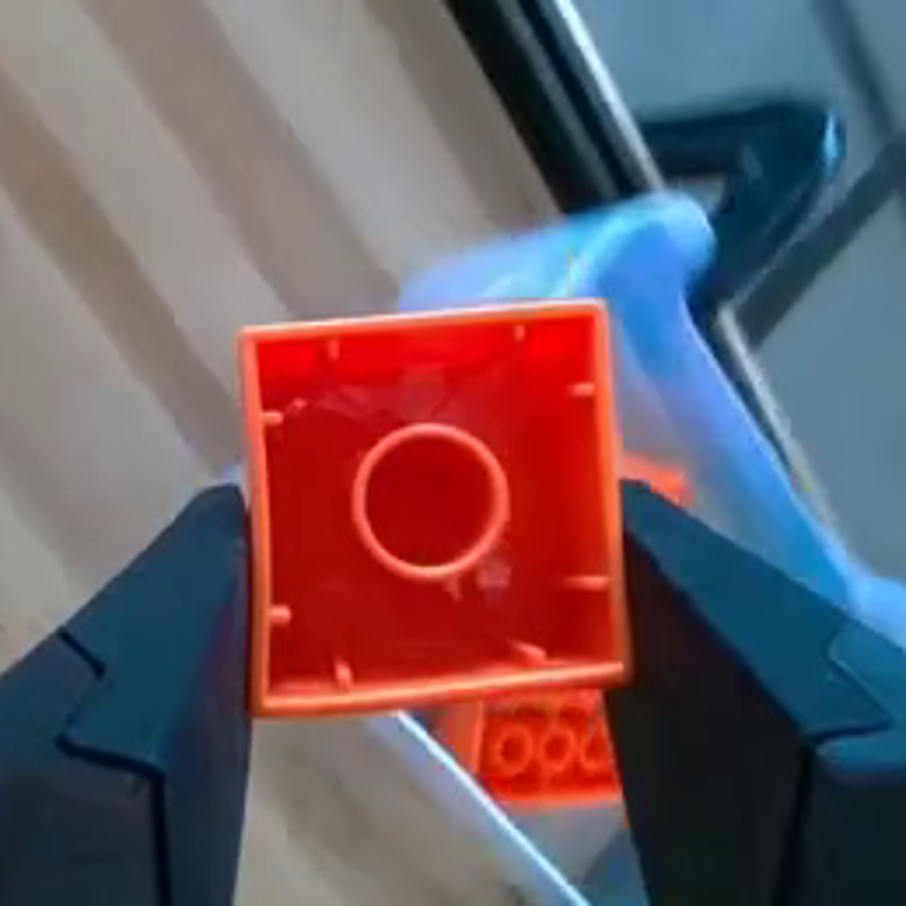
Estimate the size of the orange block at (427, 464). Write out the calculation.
Physical size: about 3.1 cm
Edge pixels: (418, 317), (442, 701)
Size in the image = sqrt((442 - 418)^2 + (701 - 317)^2) = 385 px
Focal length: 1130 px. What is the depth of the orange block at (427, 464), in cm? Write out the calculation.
Distance from the camera = focal length * physical size / size in the image = 1130 * 3.1 / 385 = 9.1 cm
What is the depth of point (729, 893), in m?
0.071
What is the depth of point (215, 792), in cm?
8.2
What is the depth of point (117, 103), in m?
0.287
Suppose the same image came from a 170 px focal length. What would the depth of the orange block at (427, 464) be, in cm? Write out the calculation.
Distance from the camera = focal length * physical size / size in the image = 170 * 3.1 / 385 = 1.4 cm
